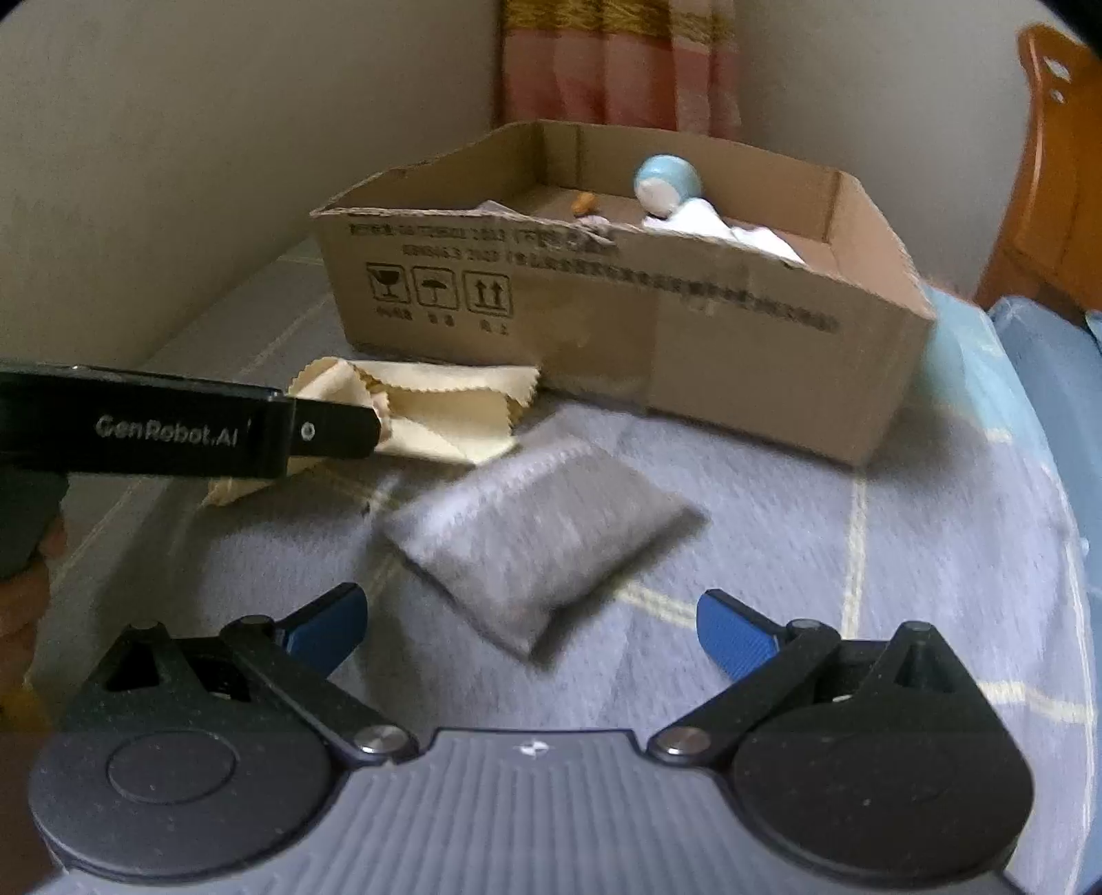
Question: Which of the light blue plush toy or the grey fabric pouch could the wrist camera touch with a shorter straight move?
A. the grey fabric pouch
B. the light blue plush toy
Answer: A

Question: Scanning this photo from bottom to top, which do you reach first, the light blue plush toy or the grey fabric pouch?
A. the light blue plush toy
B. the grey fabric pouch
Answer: B

